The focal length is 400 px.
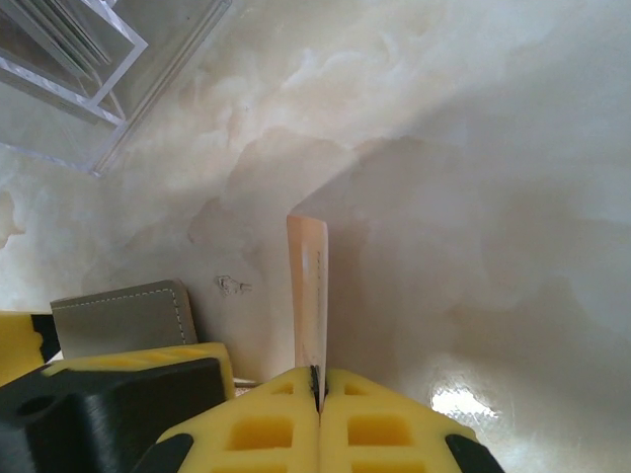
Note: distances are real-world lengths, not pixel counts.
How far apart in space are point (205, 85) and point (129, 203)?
0.195 ft

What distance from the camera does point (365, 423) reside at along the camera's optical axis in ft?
0.228

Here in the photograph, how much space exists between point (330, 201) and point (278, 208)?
0.019 metres

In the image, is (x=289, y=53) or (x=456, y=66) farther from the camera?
(x=289, y=53)

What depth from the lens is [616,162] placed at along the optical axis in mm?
82

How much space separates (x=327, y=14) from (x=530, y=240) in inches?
3.11

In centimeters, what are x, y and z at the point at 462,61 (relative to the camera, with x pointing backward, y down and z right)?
(-9.4, -4.1, 3.5)

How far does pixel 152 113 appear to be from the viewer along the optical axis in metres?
0.147

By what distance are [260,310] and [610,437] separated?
9.8 cm

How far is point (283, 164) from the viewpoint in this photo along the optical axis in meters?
0.122

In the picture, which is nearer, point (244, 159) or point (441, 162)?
point (441, 162)

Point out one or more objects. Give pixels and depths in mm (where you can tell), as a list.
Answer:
- clear plastic box (86, 44)
- worktop (481, 195): 95 mm
- card holder (122, 317): 156 mm
- credit card (307, 287): 122 mm

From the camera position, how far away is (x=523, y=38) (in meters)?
0.087

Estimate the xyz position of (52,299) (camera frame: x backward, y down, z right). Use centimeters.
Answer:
(-19.9, 3.2, -13.2)

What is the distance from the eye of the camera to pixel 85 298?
0.162m

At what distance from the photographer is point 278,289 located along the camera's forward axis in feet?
0.422

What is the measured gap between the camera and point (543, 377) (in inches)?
3.66
